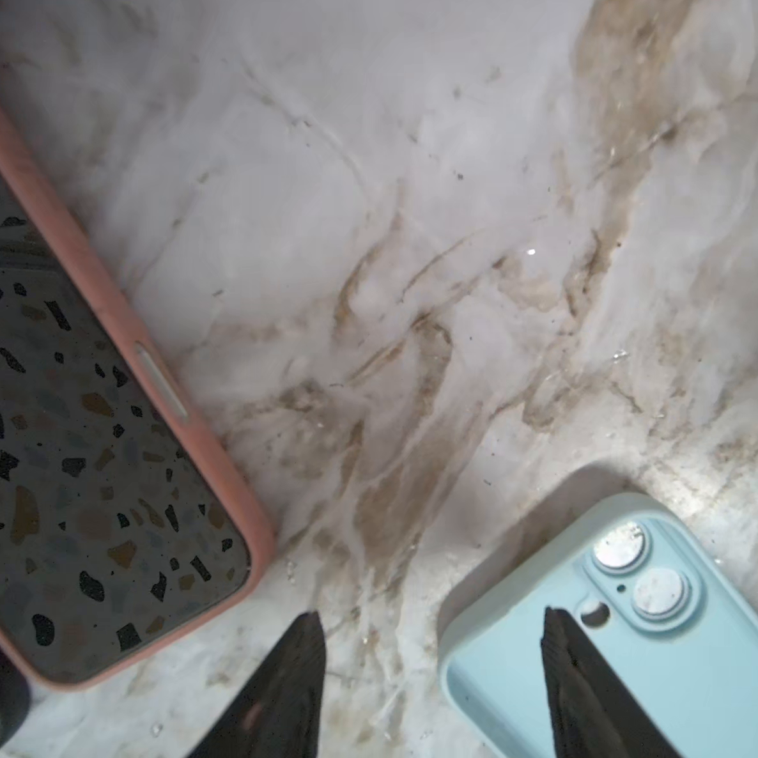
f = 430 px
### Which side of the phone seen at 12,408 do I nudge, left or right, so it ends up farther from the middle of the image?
Right.

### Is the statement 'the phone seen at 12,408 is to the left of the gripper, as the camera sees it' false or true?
True.

